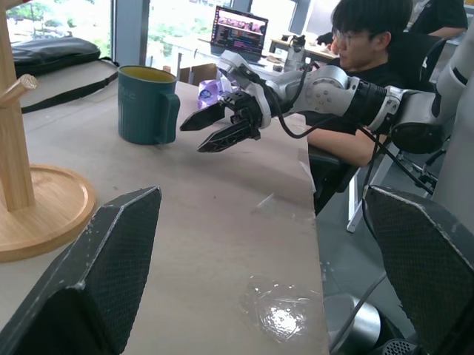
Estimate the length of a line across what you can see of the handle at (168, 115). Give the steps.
True size: about 6.9 cm
Opposite edges: (166, 143), (170, 93)
Size in pixels = sqrt((170 - 166)^2 + (143 - 93)^2) = 50 px
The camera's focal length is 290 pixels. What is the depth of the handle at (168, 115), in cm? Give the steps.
Depth = focal length * true size / size in pixels = 290 * 6.9 / 50 = 40.0 cm
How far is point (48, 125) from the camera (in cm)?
40.4
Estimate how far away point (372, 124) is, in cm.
39.6
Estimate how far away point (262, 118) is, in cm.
38.5
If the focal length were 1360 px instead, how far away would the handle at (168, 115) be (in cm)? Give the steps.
Depth = focal length * true size / size in pixels = 1360 * 6.9 / 50 = 187.7 cm
